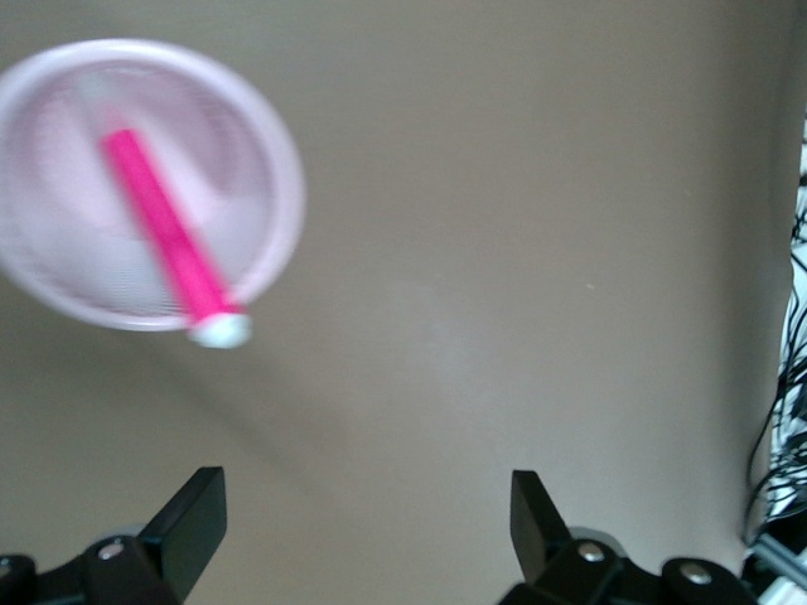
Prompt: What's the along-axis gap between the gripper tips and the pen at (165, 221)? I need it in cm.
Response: 3.6 centimetres

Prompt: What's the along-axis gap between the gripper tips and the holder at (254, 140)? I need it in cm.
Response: 6.1 centimetres

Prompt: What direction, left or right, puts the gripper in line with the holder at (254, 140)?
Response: left

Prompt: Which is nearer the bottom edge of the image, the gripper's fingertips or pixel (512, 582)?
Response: pixel (512, 582)

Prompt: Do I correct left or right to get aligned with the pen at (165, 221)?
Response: left

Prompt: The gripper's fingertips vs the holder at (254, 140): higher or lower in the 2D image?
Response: lower

